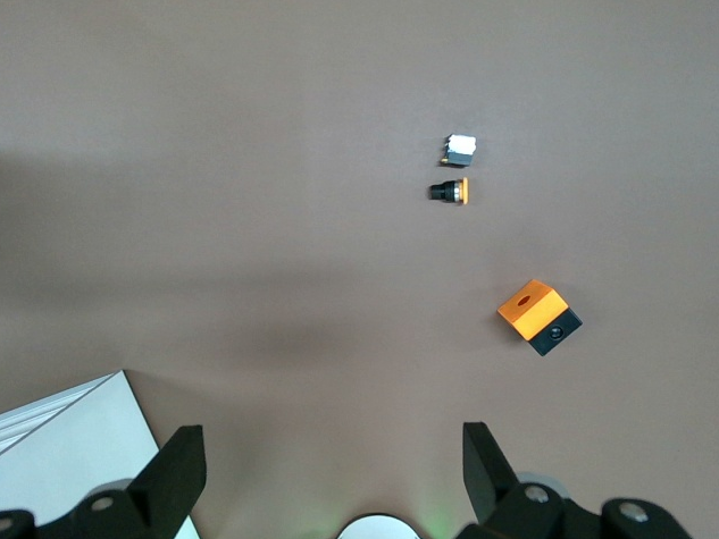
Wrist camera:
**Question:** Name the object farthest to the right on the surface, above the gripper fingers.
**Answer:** An orange and black block

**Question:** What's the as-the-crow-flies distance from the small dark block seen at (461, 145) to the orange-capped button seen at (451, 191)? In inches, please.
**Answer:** around 2.4 inches

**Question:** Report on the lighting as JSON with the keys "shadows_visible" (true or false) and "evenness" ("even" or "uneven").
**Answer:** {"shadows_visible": true, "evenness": "uneven"}

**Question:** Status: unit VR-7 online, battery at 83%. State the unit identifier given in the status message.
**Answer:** The unit identifier is VR-7.

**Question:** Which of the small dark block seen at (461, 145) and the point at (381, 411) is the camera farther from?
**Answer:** the point at (381, 411)

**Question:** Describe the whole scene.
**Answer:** A few small parts lie on a plain grey-brown surface, including an orange and black block, a small black cylindrical part with an orange-yellow end, and a small white and dark piece. Black gripper fingers reach in from the bottom edge. A white angular object sits in the lower left corner, and part of a white rounded object shows at the bottom.

